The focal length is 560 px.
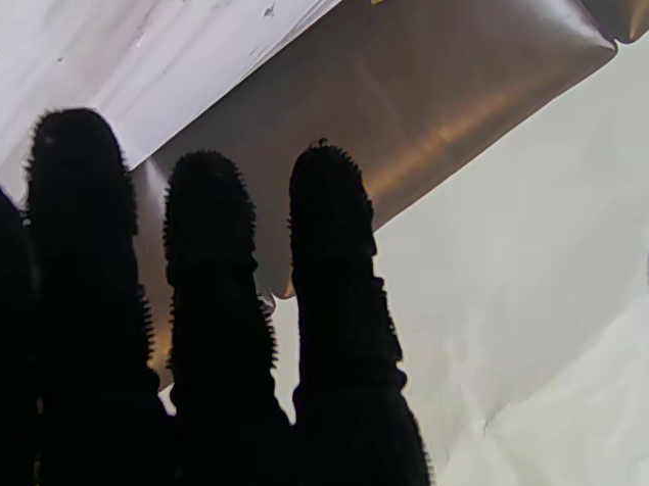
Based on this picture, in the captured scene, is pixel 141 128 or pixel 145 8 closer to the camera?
pixel 145 8

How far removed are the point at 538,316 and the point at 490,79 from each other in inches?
8.33

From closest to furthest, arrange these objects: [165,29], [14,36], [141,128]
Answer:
[14,36] → [165,29] → [141,128]

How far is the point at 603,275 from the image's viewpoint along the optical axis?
535mm

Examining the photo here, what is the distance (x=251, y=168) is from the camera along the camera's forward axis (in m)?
0.497

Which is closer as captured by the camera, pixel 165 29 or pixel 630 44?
pixel 165 29

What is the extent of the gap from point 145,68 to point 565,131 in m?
0.388

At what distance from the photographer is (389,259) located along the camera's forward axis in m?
0.514

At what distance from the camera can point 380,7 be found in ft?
1.679

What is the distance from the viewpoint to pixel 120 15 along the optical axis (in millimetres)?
231

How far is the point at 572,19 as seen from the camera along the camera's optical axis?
21.22 inches

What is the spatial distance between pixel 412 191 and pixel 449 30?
149 millimetres

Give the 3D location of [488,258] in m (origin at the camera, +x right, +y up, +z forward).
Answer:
(0.138, -0.013, 0.524)

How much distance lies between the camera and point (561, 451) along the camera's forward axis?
20.58 inches

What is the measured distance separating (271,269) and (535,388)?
246 mm

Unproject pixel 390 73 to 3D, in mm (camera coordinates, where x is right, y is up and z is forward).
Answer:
(56, 152, 512)

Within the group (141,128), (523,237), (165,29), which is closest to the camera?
(165,29)

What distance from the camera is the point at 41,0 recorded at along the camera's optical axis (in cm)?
18.1

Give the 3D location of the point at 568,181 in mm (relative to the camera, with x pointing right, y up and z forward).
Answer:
(209, 55, 537)

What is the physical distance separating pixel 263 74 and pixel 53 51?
30.0 cm

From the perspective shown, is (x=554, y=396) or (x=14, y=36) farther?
(x=554, y=396)

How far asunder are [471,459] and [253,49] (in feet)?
1.277

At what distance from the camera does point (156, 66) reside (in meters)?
0.317
